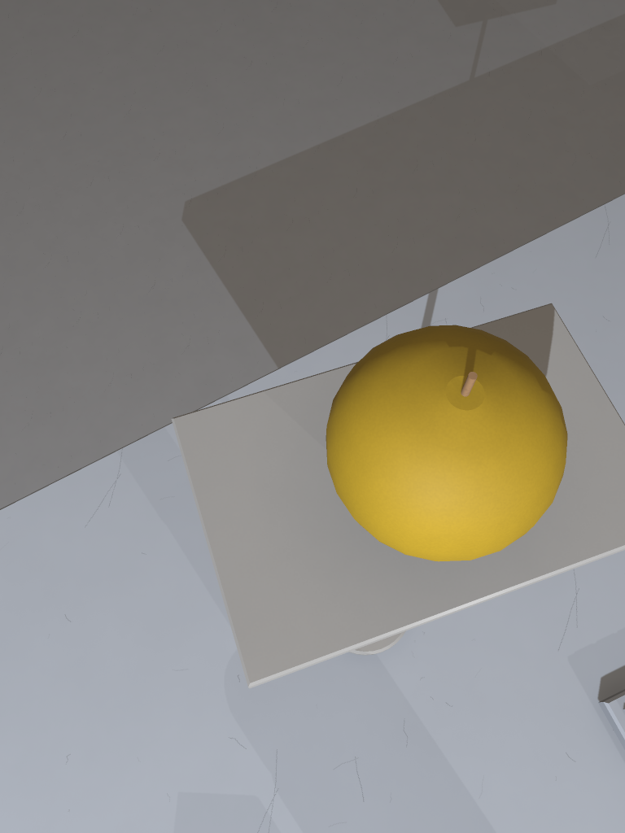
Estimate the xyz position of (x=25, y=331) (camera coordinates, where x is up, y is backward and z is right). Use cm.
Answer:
(18.8, -148.8, -63.3)

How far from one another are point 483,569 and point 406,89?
1849 millimetres

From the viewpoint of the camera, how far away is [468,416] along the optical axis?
192 mm

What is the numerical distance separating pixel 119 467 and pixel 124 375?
0.903 m

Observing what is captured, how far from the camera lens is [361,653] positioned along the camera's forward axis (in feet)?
1.671

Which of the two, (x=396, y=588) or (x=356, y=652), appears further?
(x=356, y=652)

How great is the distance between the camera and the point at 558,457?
0.203 m

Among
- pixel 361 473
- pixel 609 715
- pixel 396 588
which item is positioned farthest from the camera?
pixel 609 715

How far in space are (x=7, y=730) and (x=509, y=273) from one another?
0.587 meters

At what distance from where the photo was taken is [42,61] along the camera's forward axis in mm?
1867

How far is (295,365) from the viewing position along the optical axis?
0.624 m

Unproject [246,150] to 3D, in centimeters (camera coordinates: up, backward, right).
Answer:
(68.2, -172.7, -16.8)

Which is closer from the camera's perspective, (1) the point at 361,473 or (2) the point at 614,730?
(1) the point at 361,473

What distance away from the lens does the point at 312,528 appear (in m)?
0.252

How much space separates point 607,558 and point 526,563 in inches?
13.68

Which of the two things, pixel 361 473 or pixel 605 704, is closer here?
pixel 361 473

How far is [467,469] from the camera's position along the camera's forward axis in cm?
19.0

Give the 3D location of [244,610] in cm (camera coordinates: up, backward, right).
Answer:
(-6.9, -23.9, -2.4)

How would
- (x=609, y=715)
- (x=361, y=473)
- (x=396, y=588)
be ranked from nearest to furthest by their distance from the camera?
(x=361, y=473), (x=396, y=588), (x=609, y=715)

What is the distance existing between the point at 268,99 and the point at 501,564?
5.946 feet

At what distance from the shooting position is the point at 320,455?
265 mm

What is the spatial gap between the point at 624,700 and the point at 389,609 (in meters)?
0.348

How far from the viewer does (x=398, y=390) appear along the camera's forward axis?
0.199 meters
